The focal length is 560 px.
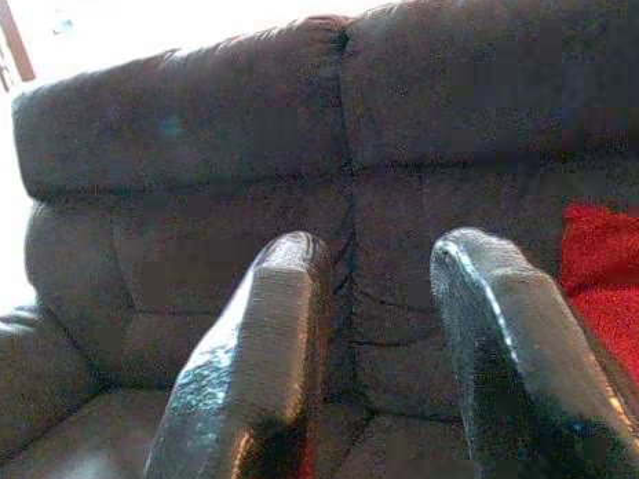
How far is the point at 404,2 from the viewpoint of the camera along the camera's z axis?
690mm

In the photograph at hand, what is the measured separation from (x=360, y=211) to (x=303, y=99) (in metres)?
0.16

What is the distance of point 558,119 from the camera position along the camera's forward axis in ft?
1.90

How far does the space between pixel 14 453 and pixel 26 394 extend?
85mm

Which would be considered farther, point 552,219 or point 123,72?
point 123,72

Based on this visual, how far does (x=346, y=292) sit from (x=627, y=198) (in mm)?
355

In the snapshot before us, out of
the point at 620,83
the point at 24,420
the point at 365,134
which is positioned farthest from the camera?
the point at 24,420

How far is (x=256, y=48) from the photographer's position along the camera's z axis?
76.9 cm

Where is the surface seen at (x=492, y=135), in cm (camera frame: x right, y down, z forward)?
(19.4, -11.7, 61.8)

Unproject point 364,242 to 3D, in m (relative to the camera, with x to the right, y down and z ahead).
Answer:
(0.059, 0.004, 0.729)

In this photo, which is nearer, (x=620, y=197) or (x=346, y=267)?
(x=620, y=197)

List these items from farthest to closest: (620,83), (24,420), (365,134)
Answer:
(24,420), (365,134), (620,83)

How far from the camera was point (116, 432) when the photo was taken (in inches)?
33.21

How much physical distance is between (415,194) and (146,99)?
17.34 inches

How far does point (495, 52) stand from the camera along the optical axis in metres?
0.60

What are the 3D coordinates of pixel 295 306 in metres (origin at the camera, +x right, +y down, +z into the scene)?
(-0.003, 0.008, 0.070)

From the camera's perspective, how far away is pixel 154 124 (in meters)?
0.85

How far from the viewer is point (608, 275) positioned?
546 mm

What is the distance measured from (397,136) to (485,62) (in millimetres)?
134

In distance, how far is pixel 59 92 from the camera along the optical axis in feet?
3.10

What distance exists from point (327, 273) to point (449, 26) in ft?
2.01

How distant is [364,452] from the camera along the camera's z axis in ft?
2.20
